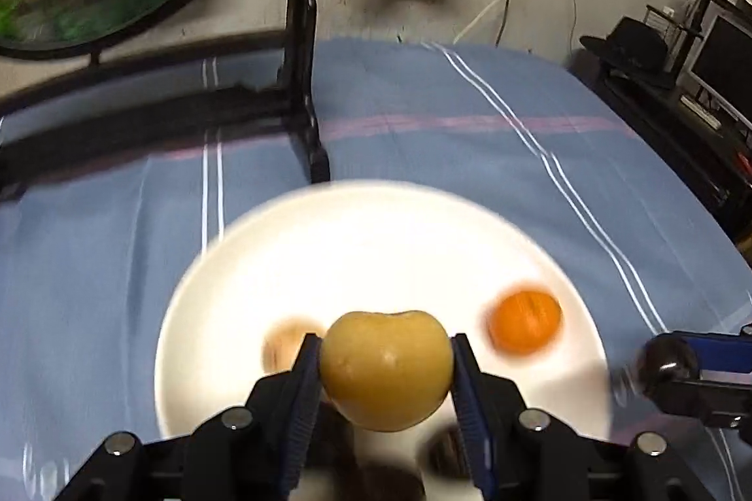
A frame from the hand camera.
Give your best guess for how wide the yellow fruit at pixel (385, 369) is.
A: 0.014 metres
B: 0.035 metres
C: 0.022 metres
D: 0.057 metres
B
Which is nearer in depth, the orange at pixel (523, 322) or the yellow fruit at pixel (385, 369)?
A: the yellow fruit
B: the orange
A
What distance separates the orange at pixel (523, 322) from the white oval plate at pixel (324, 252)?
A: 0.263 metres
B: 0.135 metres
B
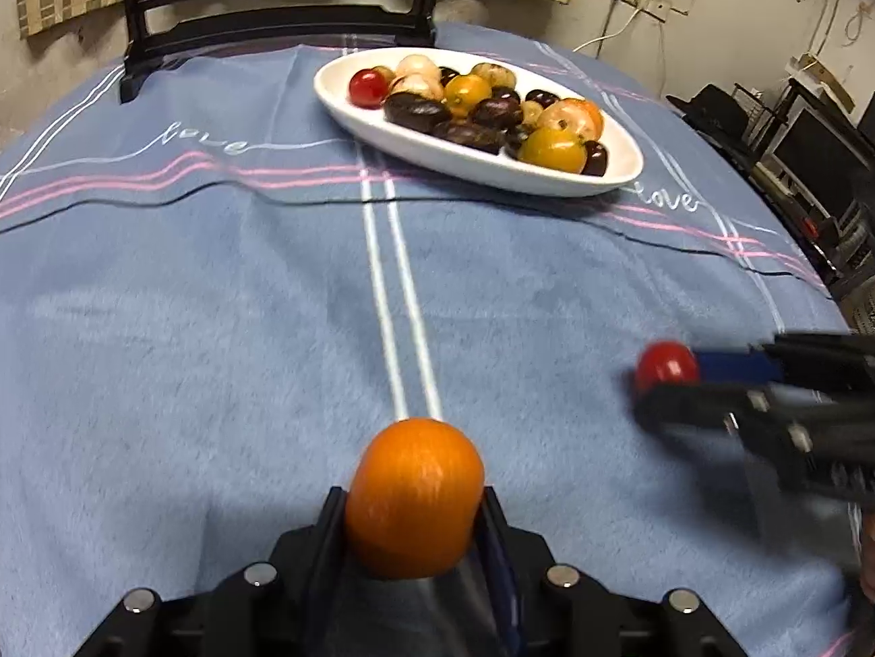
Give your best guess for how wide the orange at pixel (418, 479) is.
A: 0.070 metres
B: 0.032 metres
B
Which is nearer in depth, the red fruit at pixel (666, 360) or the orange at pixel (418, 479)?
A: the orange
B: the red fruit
A
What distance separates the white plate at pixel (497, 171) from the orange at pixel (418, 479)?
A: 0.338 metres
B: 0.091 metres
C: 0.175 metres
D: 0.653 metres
C
